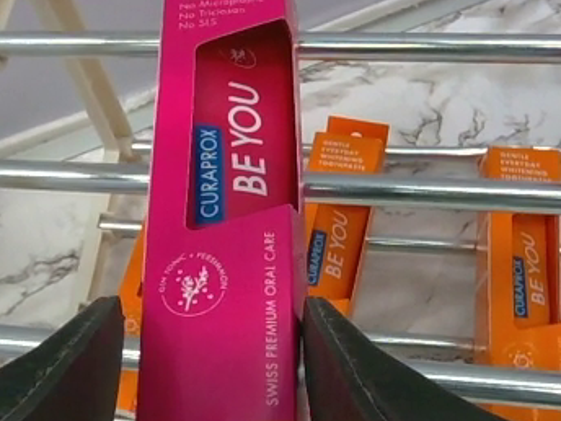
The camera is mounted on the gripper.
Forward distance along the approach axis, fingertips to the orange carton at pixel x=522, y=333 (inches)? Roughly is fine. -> 3 in from the fingertips.
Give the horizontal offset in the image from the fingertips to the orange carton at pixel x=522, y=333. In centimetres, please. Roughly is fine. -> It comes to 14 cm right.
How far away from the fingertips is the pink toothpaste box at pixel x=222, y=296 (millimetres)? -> 7 mm from the fingertips.
